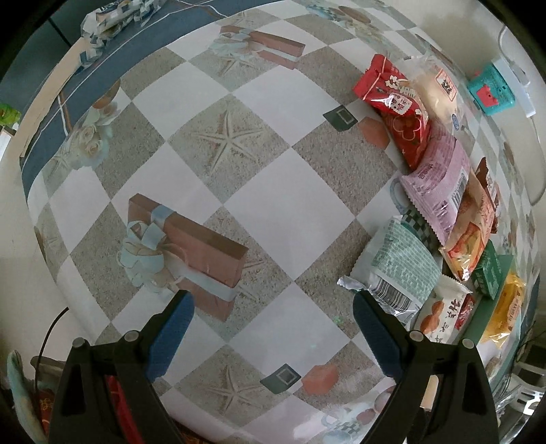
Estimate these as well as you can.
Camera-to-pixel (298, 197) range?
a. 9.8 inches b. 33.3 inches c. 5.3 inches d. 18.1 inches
c
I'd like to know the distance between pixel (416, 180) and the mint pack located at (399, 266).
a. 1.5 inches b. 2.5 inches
b
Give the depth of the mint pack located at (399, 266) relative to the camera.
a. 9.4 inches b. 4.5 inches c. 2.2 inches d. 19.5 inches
b
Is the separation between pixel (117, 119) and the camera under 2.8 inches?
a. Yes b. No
b
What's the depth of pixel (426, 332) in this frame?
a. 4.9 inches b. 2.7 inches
a
